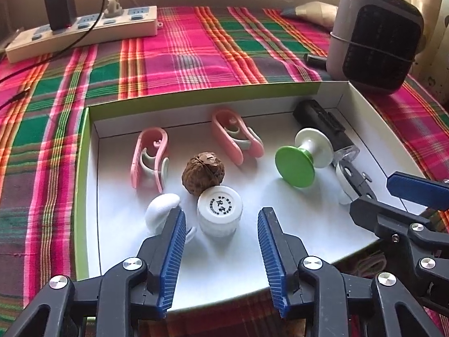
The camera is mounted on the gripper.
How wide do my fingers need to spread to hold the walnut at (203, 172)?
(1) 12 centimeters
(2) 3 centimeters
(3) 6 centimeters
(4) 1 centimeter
(2) 3 centimeters

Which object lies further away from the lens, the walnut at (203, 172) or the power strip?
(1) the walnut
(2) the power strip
(2) the power strip

